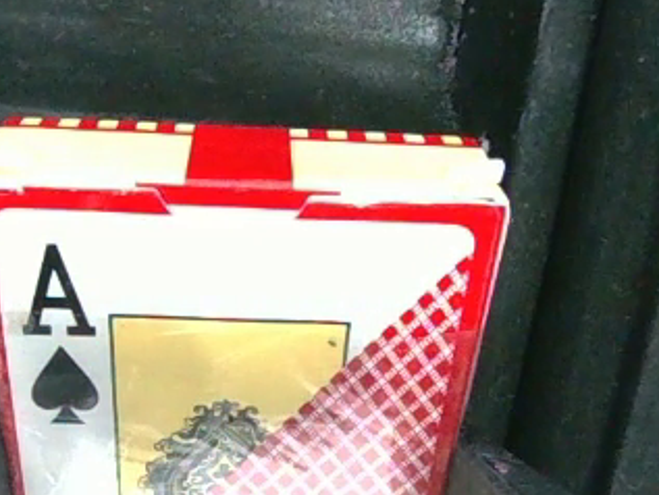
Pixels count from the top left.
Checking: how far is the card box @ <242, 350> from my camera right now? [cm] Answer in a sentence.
It's about 11 cm away.
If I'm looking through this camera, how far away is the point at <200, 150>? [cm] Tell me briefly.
Approximately 11 cm.
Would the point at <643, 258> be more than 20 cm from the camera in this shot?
No
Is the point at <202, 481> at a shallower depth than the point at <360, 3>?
Yes
